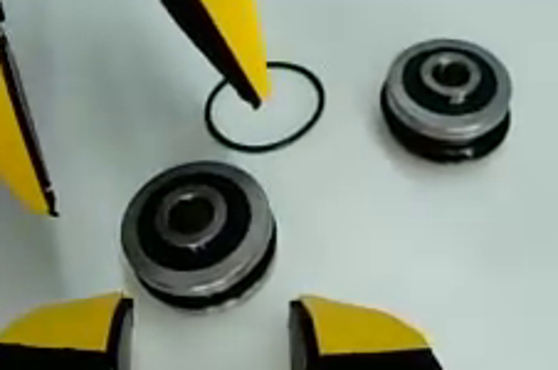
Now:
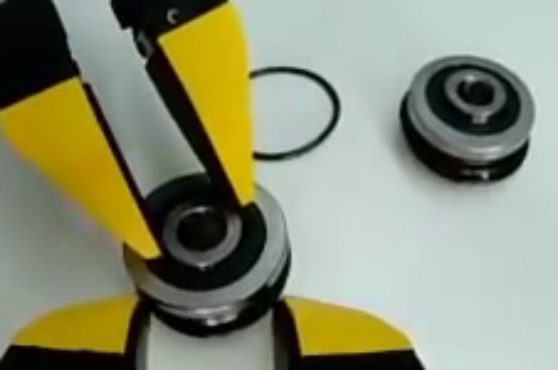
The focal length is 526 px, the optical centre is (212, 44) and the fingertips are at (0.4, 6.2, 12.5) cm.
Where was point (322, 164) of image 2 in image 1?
[307, 151]
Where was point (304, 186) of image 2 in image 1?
[290, 174]
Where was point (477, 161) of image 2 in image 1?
[458, 141]
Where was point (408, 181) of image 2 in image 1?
[390, 164]
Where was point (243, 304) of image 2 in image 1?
[232, 280]
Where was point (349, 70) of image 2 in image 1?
[332, 59]
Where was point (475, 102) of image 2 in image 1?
[451, 83]
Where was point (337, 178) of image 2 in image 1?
[321, 165]
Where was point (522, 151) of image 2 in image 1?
[502, 127]
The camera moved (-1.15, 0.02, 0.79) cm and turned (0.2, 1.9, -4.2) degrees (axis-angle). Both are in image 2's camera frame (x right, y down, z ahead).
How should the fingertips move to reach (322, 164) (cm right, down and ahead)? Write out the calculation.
Match in image 1: (307, 151)
Lens distortion: small
Corrected for the turn = (307, 151) rotated by (-0.2, -1.9, 4.2) degrees = (281, 158)
Disparity in x = 281 − 322 = -41 px
Pixels from centre = 281 − 212 = 69 px
Depth = (focal length × move right − pixels from centre × move ahead) ÷ disparity = (526 × (-1.15) − 69 × 0.79) ÷ (-41) = (-604.9 − 54.51) ÷ (-41) = -659.41 ÷ (-41) = 16.1 cm
Right of the camera ≈ 3.5 cm
Down from the camera ≈ 3.8 cm
Offset = (right, down, depth) − fingertips = (3.5, 3.8, 16.1) − (0.4, 6.2, 12.5) = (3.1, -2.4, 3.6) cm
Would closing now pinch that exact spot? no
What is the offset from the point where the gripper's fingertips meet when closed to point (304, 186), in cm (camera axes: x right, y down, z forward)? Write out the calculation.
Match in image 1: (290, 174)
Lens distortion: small
Corrected for the turn = (290, 174) rotated by (-0.2, -1.9, 4.2) degrees = (263, 180)
Disparity in x = 263 − 304 = -41 px
Pixels from centre = 263 − 212 = 51 px
Depth = (focal length × move right − pixels from centre × move ahead) ÷ disparity = (526 × (-1.15) − 51 × 0.79) ÷ (-41) = (-604.9 − 40.29) ÷ (-41) = -645.19 ÷ (-41) = 15.7 cm
Right of the camera ≈ 2.9 cm
Down from the camera ≈ 4.4 cm
Offset = (right, down, depth) − fingertips = (2.9, 4.4, 15.7) − (0.4, 6.2, 12.5) = (2.5, -1.8, 3.2) cm
Would closing now pinch that exact spot? no
